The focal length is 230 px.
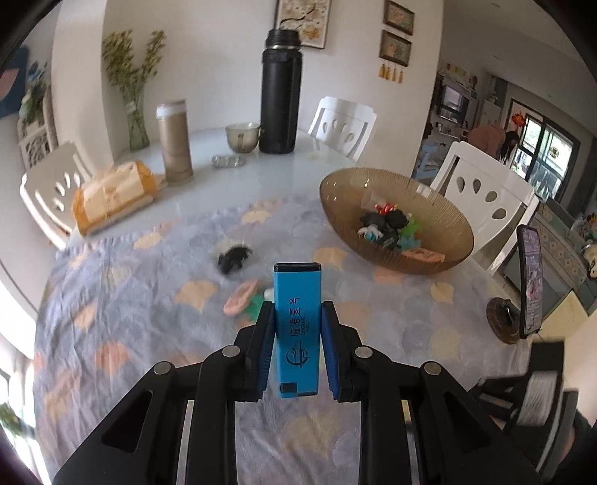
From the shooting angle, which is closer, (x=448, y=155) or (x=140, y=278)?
(x=140, y=278)

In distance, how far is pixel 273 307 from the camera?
0.115 meters

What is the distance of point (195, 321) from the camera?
0.227 m

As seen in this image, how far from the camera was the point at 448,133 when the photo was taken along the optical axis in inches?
118.30

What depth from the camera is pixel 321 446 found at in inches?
5.62

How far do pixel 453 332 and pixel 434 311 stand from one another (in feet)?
0.136

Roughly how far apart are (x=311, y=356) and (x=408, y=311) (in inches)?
7.77

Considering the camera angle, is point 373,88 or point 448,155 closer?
point 448,155

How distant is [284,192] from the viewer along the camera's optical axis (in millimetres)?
446

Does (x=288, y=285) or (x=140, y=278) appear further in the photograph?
(x=140, y=278)

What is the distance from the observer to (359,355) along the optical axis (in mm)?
75

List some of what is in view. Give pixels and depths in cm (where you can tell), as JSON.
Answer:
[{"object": "black toy", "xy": [235, 257], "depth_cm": 28.1}, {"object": "black flask", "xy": [280, 93], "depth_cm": 48.8}, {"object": "bread bag", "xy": [112, 194], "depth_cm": 31.9}, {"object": "brown glass bowl", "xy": [440, 220]}, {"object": "cup", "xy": [243, 136], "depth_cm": 55.6}, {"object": "blue lighter", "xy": [297, 321], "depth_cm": 11.4}]

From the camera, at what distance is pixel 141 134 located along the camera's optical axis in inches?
26.43

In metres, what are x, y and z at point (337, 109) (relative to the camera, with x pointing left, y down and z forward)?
(-0.165, -0.554, 0.779)

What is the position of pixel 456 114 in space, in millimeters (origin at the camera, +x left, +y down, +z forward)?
(-2857, -2409, 2799)

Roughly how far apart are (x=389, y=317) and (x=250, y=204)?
0.296 meters

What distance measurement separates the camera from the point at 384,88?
100.3 centimetres

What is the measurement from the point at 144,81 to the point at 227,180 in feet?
2.108
